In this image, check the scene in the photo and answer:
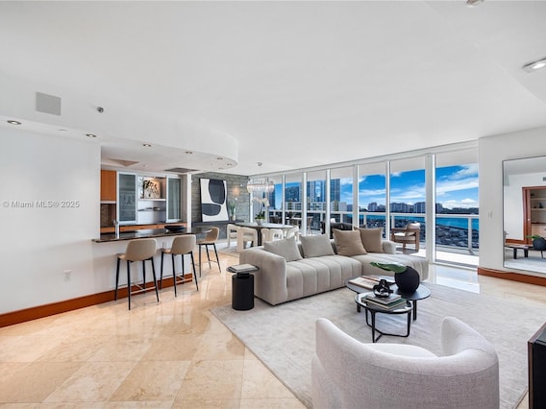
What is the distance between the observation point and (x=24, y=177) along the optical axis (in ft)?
9.60

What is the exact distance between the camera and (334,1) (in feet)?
5.53

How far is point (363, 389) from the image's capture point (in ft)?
3.43

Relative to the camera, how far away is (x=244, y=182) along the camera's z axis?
1036cm

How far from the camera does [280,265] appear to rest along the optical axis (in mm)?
3398

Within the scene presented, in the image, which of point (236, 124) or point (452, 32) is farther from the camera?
point (236, 124)

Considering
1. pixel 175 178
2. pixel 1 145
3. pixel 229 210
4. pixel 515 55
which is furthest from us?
pixel 229 210

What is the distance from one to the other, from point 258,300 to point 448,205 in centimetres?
514

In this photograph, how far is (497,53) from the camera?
184cm

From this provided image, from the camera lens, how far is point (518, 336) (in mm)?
2753

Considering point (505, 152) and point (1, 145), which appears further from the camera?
point (505, 152)

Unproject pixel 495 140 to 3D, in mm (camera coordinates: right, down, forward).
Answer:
(4155, -1197, 5031)

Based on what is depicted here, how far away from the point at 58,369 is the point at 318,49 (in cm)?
349

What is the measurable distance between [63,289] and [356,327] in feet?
11.9

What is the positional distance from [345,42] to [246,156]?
4.82m

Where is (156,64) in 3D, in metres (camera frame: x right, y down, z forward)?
(-1.10, -1.31, 2.39)

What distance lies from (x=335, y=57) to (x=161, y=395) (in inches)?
120

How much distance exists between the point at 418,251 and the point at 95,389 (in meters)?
7.23

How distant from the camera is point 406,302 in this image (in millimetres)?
2727

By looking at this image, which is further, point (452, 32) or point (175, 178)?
point (175, 178)

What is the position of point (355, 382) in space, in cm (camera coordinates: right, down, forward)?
(33, 73, 108)

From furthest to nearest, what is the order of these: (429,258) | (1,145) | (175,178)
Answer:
(175,178) → (429,258) → (1,145)

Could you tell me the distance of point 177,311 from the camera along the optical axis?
3.29m
